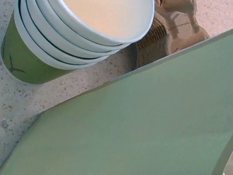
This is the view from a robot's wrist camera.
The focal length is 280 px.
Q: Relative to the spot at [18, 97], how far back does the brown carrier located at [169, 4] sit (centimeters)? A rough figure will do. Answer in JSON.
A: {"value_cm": 8}
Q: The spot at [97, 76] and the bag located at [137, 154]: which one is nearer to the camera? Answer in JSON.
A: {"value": "bag located at [137, 154]"}
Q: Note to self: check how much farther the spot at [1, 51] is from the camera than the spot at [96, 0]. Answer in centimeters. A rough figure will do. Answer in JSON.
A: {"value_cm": 9}
